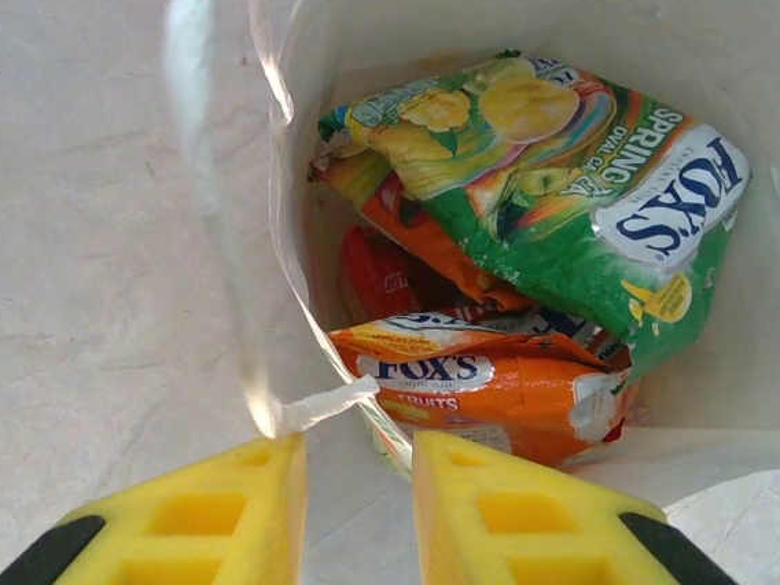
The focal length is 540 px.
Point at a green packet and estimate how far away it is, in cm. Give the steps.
Location: (581, 190)
Edge pixels: (432, 78), (713, 282)
Apparent size = √((713 - 432)² + (282 - 78)²) = 347 px
Real size ≈ 12.6 cm
Depth = focal length · real size / apparent size = 540 · 12.6 / 347 = 19.6 cm
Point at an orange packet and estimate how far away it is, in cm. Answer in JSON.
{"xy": [530, 396], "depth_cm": 16.8}
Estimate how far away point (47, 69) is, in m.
0.40
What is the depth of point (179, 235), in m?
0.39
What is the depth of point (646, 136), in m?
0.20
